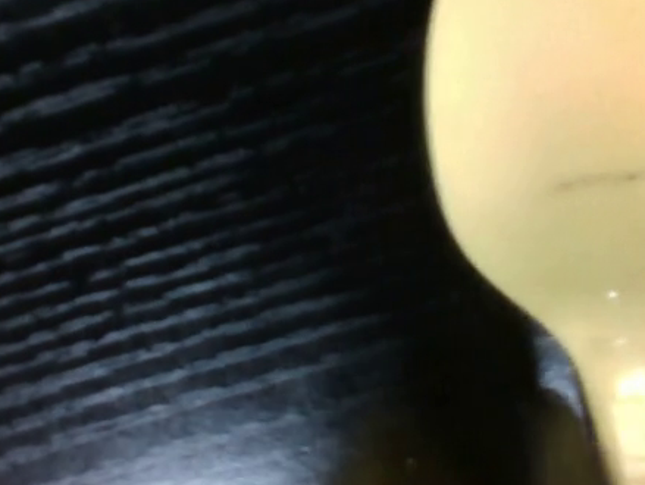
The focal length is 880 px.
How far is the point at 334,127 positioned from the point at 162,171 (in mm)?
22

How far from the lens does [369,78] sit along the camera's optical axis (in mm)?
108

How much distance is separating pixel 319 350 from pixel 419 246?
0.020m

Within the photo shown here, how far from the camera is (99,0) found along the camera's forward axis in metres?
0.105

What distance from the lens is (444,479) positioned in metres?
0.125

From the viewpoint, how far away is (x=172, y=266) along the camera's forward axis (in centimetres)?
11.5

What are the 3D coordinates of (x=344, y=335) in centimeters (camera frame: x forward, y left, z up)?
(11.8, -0.3, -1.2)

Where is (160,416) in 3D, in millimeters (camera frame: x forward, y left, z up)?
(121, 22, -24)

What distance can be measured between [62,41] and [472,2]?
0.048 meters

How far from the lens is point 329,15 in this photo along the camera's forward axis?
105mm

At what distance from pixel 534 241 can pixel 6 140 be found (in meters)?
0.065

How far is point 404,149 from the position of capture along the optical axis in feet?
0.362

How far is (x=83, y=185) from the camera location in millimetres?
111

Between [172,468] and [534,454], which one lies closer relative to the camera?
[534,454]

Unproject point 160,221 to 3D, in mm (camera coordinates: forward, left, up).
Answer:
(113, 21, 3)

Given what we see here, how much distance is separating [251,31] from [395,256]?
0.034 metres

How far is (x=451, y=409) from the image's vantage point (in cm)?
12.1

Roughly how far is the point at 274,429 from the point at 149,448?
0.057ft

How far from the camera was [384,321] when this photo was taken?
117 millimetres
